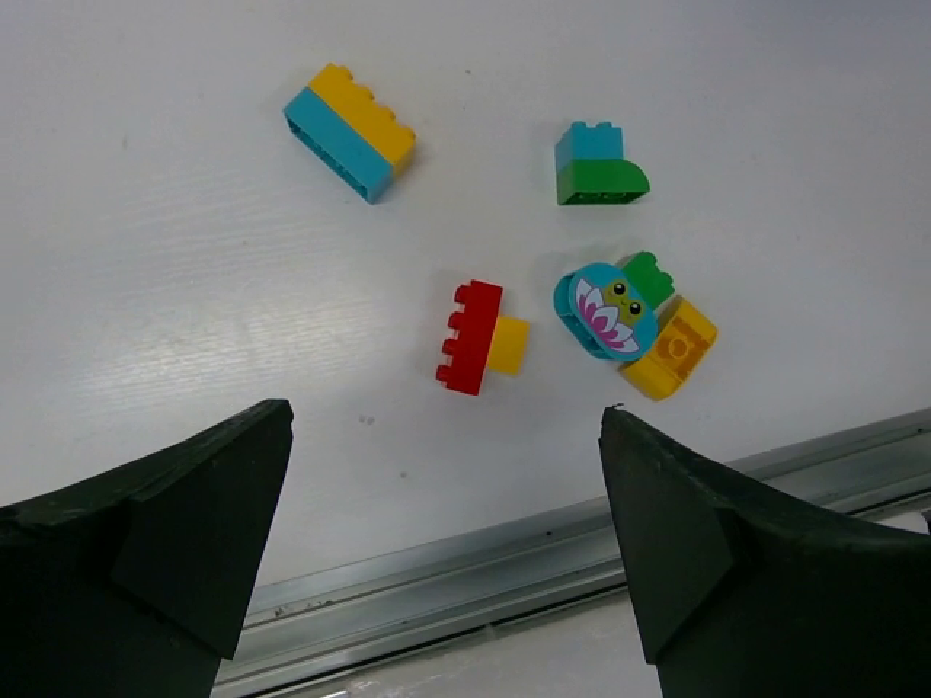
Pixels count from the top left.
In this shot, the vertical image direction of the green lego near 586,181 with respect to the red lego near 467,348 is up.
from the camera's view, the green lego near 586,181 is, relative to the yellow brick near 346,98, on the right.
Toward the yellow brick near 346,98, the red lego near 467,348 needs a camera-frame move of 6.6cm left, 13.7cm up and 1.1cm back.
